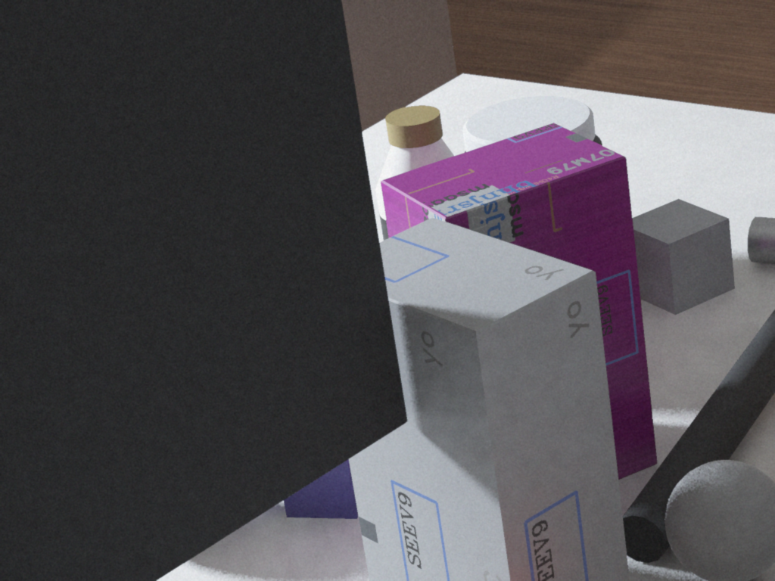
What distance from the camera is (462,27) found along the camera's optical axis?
3.85 m

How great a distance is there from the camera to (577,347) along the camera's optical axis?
875 mm

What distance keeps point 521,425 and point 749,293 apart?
0.38 metres

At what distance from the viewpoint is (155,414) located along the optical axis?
79.1 centimetres

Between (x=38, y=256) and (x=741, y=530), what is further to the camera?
(x=741, y=530)

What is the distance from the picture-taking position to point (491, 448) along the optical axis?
2.813 ft

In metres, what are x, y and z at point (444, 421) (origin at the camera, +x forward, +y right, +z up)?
(0.876, 0.023, -0.053)

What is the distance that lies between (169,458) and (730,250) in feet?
1.63

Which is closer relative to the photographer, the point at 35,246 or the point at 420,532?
the point at 35,246

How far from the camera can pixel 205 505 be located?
0.82 m

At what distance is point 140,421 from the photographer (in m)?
0.79

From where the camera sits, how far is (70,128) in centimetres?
73.6

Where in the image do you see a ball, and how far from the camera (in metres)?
(723, 521), 0.921 metres

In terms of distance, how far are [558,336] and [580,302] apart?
0.054 feet

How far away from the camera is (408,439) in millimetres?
903

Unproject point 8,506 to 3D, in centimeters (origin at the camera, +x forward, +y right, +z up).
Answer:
(75.0, -13.2, -7.5)

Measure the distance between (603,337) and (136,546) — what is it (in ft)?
0.98

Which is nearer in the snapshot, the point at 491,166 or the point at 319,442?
the point at 319,442
